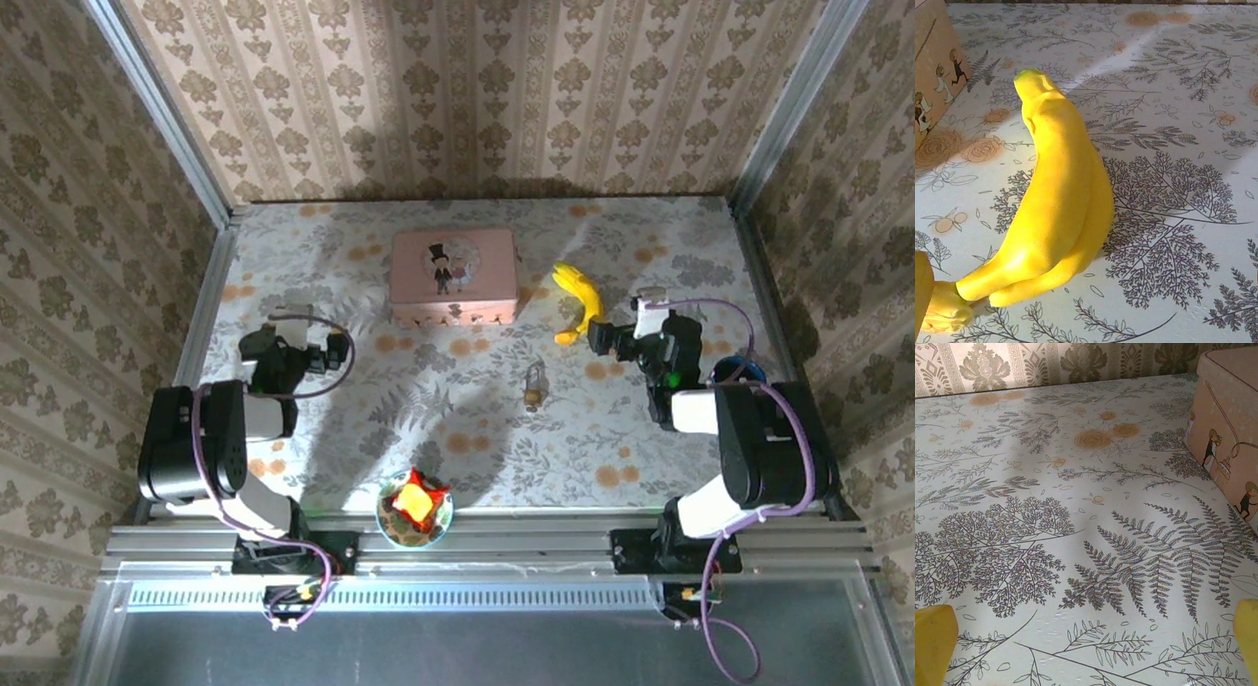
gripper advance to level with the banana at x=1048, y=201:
5 centimetres
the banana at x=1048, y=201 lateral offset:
Left by 2 centimetres
